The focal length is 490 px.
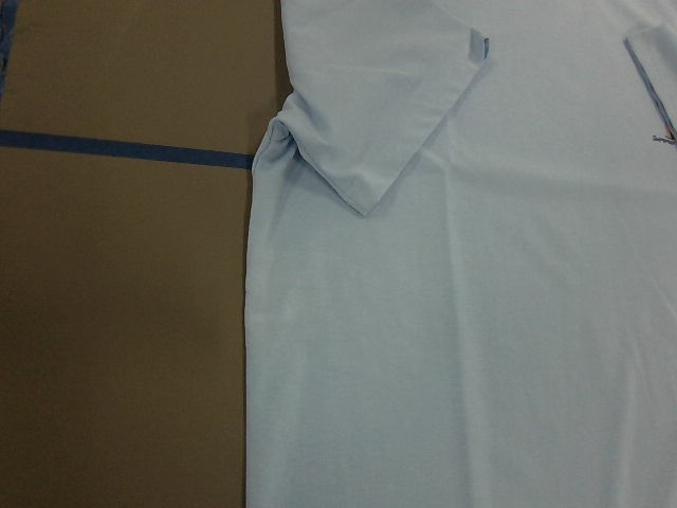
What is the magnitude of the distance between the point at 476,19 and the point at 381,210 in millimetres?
188

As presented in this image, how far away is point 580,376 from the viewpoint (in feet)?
1.112

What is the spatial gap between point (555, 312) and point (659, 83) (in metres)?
0.245

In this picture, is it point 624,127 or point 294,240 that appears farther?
point 624,127

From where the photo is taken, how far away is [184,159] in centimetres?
30.2

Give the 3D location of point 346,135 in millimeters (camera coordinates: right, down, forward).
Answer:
(5, -78, 320)

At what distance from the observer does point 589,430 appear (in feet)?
1.087

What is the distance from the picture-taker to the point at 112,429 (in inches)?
10.16

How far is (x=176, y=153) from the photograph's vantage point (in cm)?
30.1

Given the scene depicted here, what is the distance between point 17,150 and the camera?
0.910ft

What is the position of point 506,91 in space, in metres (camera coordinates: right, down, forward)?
(0.130, -0.128, 0.382)

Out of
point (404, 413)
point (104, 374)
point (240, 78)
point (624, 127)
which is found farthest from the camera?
point (624, 127)

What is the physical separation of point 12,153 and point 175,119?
92 mm

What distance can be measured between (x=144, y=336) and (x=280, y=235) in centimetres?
9.7

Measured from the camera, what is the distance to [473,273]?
336 mm

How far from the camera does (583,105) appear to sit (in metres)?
0.399

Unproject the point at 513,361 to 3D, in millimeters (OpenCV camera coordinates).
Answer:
(116, 70, 329)

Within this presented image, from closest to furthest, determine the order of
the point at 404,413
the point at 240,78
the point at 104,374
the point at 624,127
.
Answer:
the point at 104,374
the point at 404,413
the point at 240,78
the point at 624,127

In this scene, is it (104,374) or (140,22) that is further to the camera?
(140,22)

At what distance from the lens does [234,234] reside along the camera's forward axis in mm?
299

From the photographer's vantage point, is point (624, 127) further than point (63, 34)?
Yes

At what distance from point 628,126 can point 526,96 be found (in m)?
0.098

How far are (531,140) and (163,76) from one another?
0.879 ft
